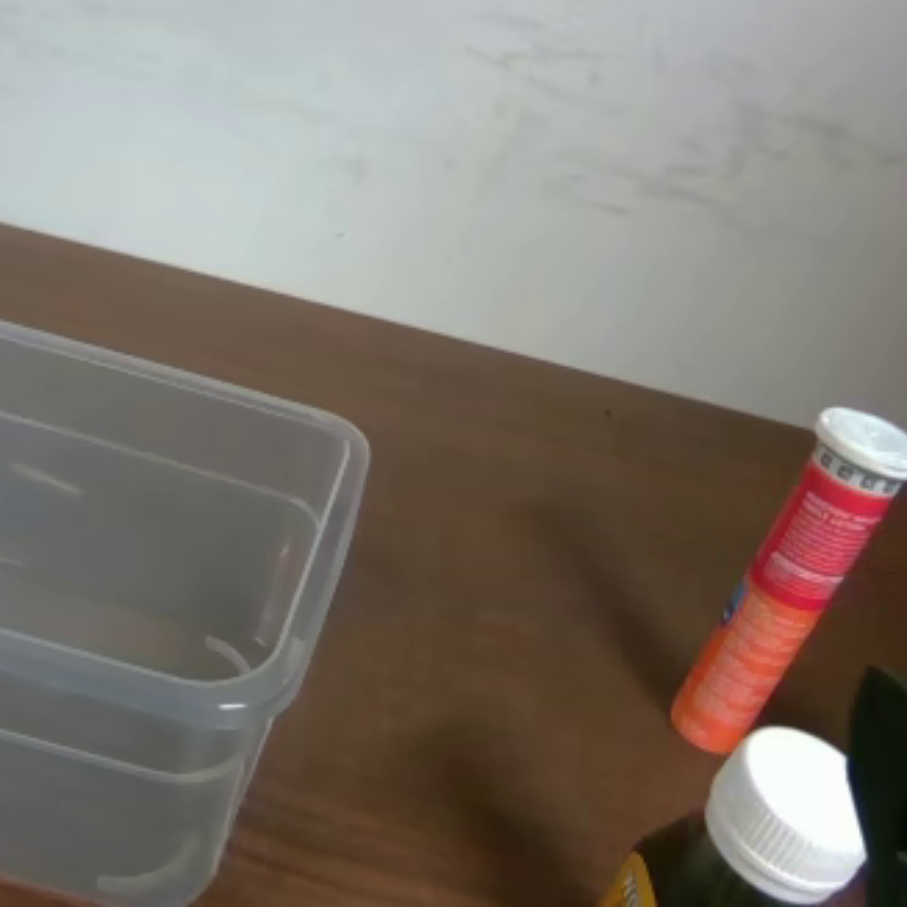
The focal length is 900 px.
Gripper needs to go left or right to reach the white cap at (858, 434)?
right

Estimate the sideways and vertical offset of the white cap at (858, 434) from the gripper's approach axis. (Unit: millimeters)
right by 159 millimetres, then down by 54 millimetres

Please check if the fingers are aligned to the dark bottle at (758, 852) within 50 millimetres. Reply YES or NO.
NO

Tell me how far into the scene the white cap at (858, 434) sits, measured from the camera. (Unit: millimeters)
281 millimetres

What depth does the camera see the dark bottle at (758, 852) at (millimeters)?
178 millimetres

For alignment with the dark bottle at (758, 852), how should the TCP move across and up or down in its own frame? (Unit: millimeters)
right by 82 millimetres, then down by 84 millimetres

